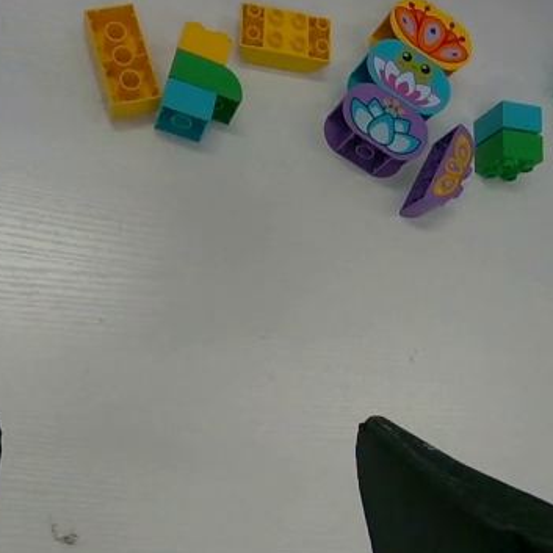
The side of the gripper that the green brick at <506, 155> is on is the right.
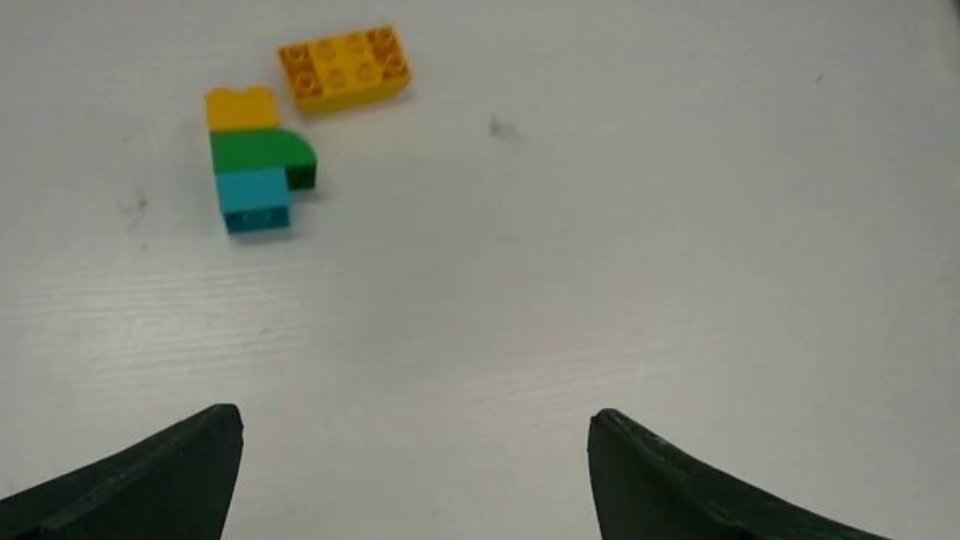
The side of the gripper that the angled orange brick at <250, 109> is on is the left.
